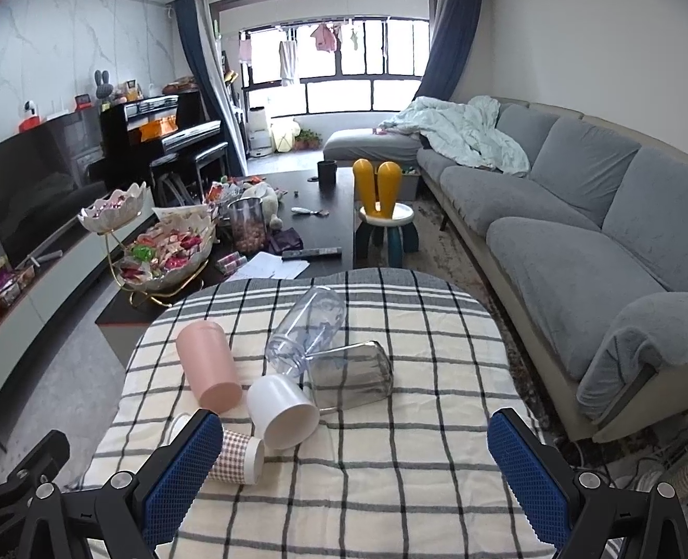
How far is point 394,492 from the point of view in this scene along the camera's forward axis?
0.268 meters

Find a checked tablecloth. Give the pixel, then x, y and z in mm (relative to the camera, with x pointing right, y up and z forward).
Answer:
(376, 509), at (31, -222, 253)

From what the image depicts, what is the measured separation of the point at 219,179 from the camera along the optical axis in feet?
10.074

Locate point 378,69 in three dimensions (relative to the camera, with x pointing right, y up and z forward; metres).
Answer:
(0.467, 3.085, 3.939)

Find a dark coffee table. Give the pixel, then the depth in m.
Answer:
(329, 207), 1.166 m

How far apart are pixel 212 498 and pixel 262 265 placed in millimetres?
614

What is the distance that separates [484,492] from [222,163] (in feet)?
11.152

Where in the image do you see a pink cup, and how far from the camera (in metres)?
(208, 366), 0.348 metres

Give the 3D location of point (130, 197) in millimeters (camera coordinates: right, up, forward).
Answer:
(-479, 201, 592)

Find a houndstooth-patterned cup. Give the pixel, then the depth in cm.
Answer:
(238, 455), 26.1 cm

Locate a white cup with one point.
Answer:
(284, 411)

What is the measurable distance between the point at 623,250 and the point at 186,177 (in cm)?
294.3

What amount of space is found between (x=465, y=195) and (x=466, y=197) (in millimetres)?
18

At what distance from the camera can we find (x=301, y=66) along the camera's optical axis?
384.3cm

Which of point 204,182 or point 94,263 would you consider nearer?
point 94,263

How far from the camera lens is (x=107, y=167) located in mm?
1935

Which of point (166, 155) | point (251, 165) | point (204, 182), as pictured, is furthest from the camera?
point (251, 165)

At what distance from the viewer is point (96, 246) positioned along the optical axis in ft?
4.926

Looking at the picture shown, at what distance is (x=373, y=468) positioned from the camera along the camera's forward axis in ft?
0.962

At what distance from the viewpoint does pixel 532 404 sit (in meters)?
0.843

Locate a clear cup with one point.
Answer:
(306, 329)

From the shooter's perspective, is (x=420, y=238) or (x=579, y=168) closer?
(x=579, y=168)

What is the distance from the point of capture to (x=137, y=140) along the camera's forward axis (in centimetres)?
192.4
